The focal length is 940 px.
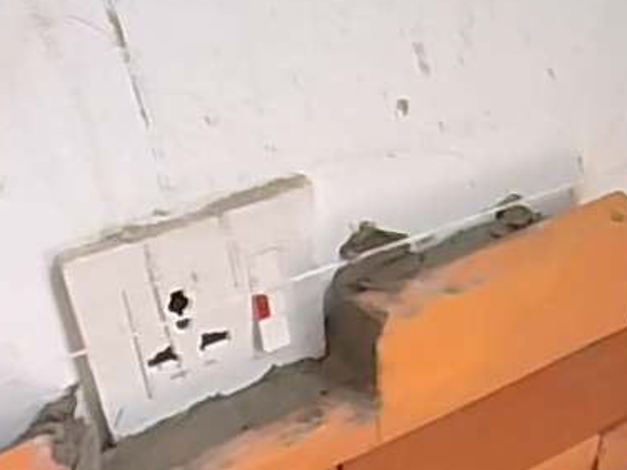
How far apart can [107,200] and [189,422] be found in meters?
0.096

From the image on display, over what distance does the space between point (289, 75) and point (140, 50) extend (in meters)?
0.049

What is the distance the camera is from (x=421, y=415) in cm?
36.3

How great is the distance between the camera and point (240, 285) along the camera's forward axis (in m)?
0.325

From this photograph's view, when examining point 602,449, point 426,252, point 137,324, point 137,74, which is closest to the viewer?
point 137,74

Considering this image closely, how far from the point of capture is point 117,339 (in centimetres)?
31.5

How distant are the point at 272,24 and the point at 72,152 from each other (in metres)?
0.071

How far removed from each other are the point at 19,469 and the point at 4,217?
7.9 centimetres

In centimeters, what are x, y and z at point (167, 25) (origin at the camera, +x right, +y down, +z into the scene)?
(-4.1, -6.0, 27.1)

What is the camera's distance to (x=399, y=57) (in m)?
0.313

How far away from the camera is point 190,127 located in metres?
0.292

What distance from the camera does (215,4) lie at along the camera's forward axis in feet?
0.900

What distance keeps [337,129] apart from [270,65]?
0.037 metres

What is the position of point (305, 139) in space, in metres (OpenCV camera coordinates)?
(-0.002, -0.032, 0.314)

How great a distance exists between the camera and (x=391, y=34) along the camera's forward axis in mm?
307

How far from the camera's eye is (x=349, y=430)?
1.143 ft

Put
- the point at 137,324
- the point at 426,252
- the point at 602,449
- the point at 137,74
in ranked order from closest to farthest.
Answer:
the point at 137,74
the point at 137,324
the point at 426,252
the point at 602,449

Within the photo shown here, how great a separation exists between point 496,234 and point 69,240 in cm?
16.3

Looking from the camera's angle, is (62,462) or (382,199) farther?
(382,199)

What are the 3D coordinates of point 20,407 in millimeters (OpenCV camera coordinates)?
(-98, 58, 319)

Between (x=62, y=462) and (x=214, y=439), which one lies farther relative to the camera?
(x=214, y=439)

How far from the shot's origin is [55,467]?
293mm

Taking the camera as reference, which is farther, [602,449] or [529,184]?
[602,449]
